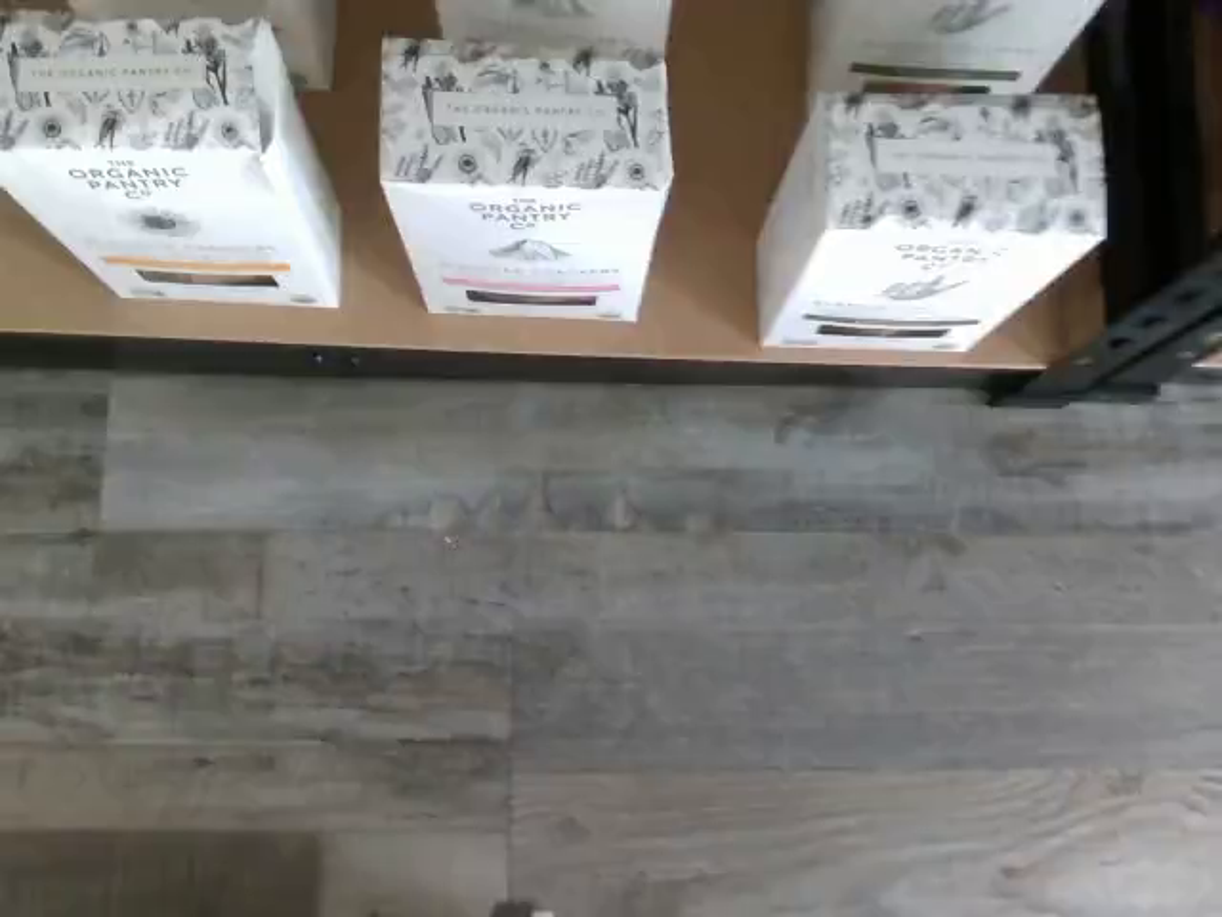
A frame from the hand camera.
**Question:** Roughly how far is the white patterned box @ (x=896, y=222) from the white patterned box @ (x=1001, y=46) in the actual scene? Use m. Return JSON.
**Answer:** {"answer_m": 0.190}

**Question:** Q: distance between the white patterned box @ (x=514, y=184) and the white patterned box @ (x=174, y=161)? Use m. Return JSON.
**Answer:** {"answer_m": 0.141}

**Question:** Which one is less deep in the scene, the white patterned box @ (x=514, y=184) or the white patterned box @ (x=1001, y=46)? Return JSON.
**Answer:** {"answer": "white patterned box @ (x=514, y=184)"}

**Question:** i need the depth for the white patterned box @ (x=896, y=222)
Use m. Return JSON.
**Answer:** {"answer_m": 0.489}

